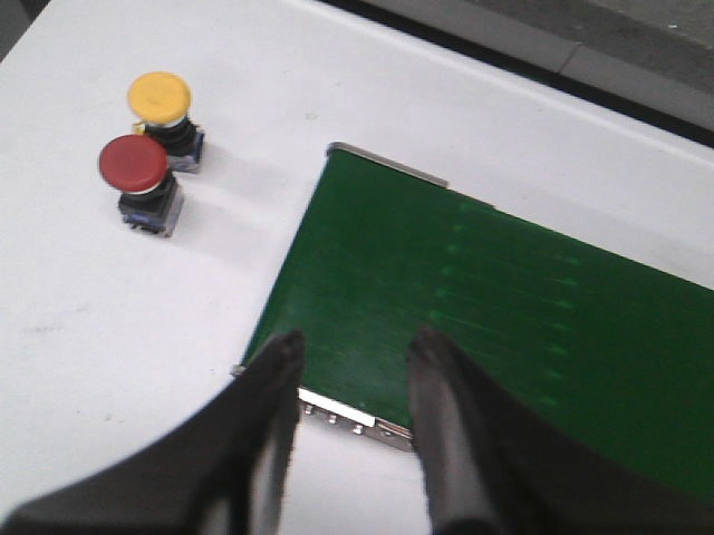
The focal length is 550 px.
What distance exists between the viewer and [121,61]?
1.438ft

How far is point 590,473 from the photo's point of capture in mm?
62

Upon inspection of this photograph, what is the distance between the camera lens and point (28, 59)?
42.7 cm

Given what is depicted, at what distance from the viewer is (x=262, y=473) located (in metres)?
0.10

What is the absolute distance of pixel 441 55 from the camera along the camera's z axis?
484 millimetres

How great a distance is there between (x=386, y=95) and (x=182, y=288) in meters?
0.23

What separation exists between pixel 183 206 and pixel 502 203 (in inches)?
9.59

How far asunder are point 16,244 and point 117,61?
0.16 meters

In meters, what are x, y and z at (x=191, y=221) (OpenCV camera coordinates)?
(-0.120, -0.017, 0.396)

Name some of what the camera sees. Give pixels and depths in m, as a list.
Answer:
- red button (140, 177): 0.322 m
- yellow button (163, 108): 0.342 m
- white table (102, 336): 0.358 m

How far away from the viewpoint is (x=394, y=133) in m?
0.45

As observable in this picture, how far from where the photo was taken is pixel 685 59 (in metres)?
0.42

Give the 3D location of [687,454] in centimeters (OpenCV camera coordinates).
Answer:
(18.4, 11.7, 30.9)

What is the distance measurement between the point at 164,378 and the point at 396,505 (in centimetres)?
16.8

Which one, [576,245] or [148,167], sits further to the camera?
[576,245]

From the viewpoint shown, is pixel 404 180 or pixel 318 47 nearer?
pixel 404 180

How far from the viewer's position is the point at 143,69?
0.44 metres

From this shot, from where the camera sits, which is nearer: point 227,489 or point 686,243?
point 227,489
